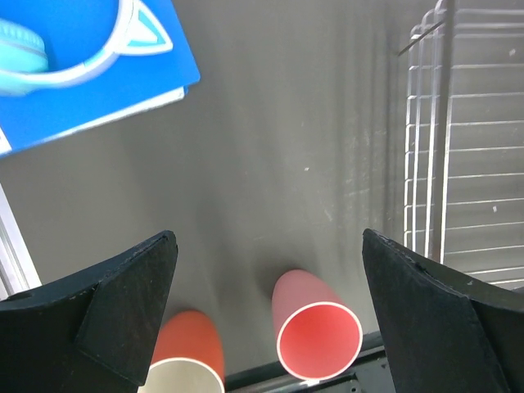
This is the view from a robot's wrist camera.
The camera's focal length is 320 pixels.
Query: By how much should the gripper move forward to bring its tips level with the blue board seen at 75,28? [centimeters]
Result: 23.5 cm.
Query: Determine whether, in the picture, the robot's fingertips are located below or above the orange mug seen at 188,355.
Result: In the picture, the robot's fingertips are above the orange mug seen at 188,355.
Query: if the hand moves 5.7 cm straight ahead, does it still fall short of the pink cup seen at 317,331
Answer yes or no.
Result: no
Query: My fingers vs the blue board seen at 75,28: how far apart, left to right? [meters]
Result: About 0.185 m to the left, I think.
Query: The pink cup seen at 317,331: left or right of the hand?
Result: I'm going with right.
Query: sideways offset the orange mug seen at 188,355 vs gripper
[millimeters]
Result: Looks like 69 mm to the left.
